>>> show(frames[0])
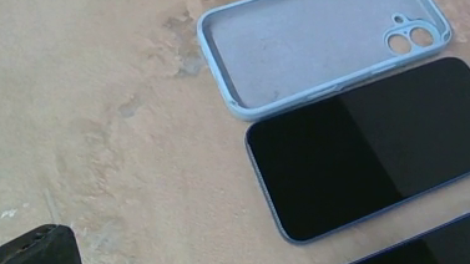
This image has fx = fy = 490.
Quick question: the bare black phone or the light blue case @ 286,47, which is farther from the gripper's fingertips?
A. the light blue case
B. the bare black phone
A
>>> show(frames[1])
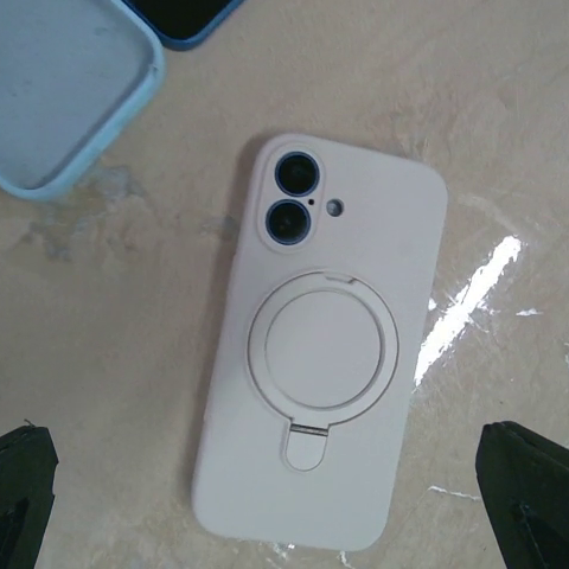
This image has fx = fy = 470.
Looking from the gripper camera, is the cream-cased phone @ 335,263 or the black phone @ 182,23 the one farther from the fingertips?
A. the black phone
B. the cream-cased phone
A
